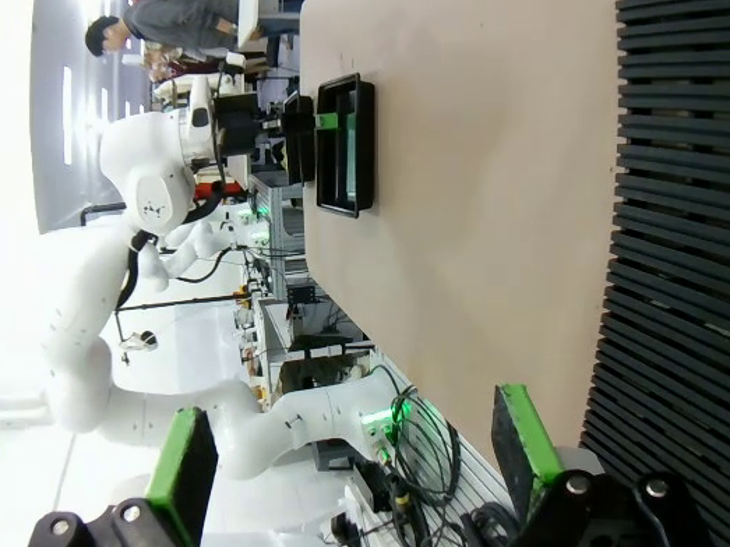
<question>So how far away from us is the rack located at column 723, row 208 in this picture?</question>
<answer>The depth is 184 millimetres.</answer>
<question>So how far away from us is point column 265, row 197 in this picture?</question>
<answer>The depth is 2705 millimetres.</answer>
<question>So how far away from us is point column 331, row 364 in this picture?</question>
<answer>The depth is 3019 millimetres.</answer>
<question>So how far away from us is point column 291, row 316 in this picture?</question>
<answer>The depth is 3185 millimetres.</answer>
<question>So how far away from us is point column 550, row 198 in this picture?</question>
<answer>The depth is 332 millimetres.</answer>
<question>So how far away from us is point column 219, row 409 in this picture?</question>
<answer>The depth is 928 millimetres.</answer>
